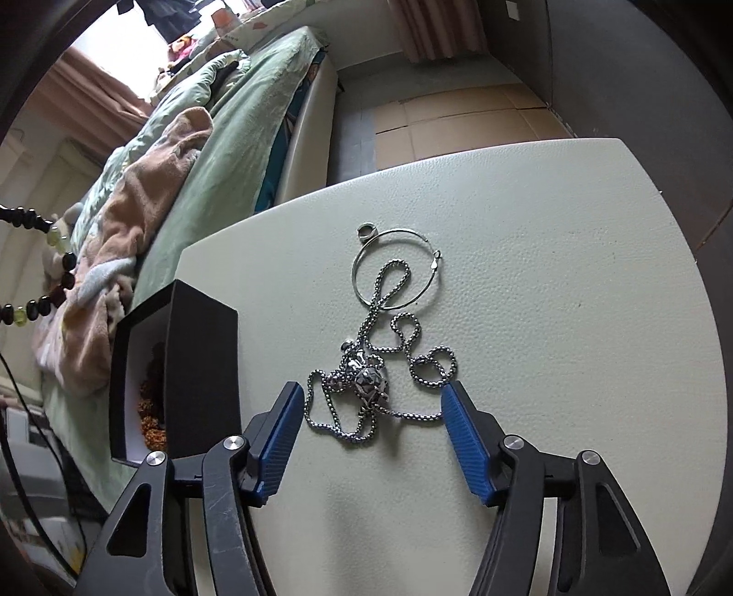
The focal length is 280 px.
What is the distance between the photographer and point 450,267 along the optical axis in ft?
0.471

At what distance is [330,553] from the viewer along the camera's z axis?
0.112 m

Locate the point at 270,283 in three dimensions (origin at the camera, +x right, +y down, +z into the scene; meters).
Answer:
(-0.069, -0.022, 0.187)

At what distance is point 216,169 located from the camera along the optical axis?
33.3cm

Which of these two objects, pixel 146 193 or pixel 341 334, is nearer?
pixel 341 334

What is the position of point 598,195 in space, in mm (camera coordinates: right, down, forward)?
(140, -74, 119)

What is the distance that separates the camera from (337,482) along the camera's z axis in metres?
0.126

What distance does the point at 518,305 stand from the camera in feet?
0.406

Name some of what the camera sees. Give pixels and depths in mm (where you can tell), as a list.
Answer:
- silver chain (367, 380)
- tabletop (572, 321): 110 mm

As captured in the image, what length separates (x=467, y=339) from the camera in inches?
5.06

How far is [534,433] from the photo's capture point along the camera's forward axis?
0.335ft

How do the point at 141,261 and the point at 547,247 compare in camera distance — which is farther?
the point at 141,261

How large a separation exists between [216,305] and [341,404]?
0.349 ft

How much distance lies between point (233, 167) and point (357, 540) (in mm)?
473

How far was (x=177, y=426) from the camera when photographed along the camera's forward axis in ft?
0.373

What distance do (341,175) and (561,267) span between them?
2.884 ft

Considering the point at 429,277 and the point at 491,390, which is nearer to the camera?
the point at 491,390

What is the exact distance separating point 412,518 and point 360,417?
0.058 m
